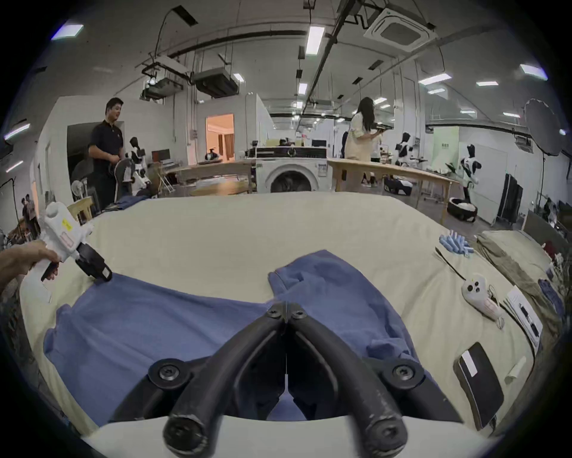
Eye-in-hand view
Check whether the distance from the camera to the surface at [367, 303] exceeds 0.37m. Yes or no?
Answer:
No.
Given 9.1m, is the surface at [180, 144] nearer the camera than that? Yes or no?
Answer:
Yes.
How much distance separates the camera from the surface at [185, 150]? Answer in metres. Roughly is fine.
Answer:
About 4.8m.
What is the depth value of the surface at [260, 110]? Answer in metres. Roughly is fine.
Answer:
About 5.6m.
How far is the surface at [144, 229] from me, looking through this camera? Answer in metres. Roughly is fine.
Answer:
About 0.5m.
